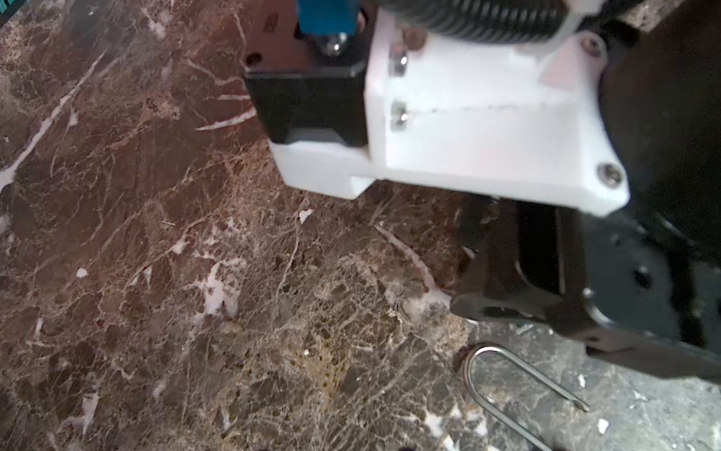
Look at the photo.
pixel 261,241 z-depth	230 mm.
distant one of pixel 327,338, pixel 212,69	Pixel 212,69.
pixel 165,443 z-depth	208 mm.
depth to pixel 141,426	210 mm.
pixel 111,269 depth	231 mm.
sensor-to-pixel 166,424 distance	210 mm.
